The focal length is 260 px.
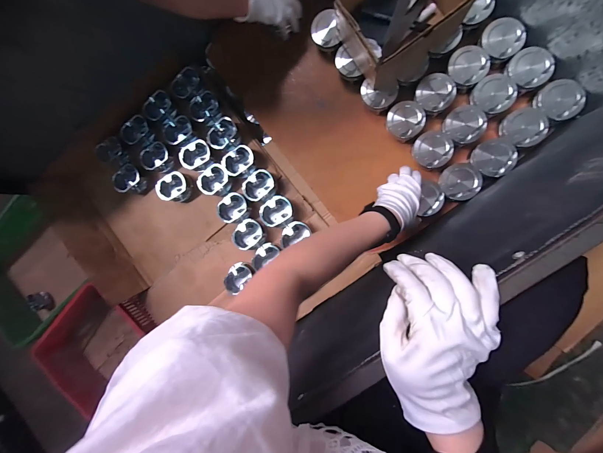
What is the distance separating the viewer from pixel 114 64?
64.7 centimetres

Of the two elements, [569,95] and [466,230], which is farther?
[569,95]

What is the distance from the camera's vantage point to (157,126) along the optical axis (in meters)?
0.68

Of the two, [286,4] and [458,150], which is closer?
[286,4]

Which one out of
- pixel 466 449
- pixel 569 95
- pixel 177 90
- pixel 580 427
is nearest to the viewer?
pixel 466 449

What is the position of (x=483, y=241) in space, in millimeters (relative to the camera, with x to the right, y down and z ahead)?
(244, 20, 355)

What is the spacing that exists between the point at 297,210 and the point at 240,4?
41.1cm

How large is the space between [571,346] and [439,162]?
2.790ft

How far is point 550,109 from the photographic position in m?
0.51

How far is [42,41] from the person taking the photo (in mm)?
524

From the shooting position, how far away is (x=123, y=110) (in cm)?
74.1

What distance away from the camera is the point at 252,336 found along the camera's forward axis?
8.16 inches

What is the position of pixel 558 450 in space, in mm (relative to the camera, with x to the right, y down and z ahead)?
(852, 743, 878)

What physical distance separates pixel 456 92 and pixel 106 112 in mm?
869

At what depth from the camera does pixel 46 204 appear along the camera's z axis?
67.1 centimetres

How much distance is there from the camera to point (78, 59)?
584 mm

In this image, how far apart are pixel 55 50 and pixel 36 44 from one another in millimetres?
31

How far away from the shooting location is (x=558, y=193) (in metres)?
0.32

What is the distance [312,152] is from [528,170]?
412 millimetres

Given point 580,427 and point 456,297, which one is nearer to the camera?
point 456,297

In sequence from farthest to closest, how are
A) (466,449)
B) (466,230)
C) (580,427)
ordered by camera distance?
(580,427) > (466,230) > (466,449)

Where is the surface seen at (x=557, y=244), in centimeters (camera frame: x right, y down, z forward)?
(23.5, 1.6, 24.3)

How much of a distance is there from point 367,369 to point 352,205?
16.00 inches
